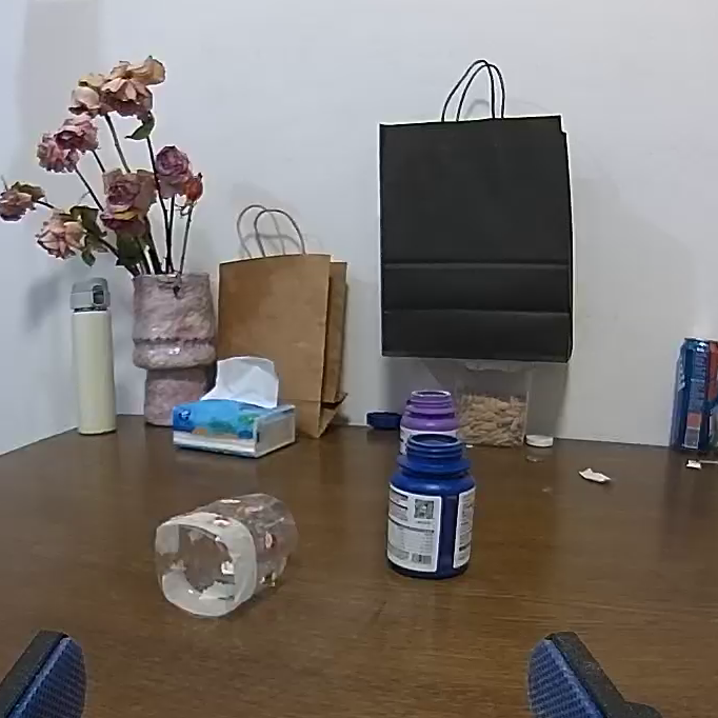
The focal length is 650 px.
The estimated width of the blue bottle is 61 mm.
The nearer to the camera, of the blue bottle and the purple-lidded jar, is the blue bottle.
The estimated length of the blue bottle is 102 mm.
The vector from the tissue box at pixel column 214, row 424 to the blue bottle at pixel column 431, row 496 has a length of 424 mm.
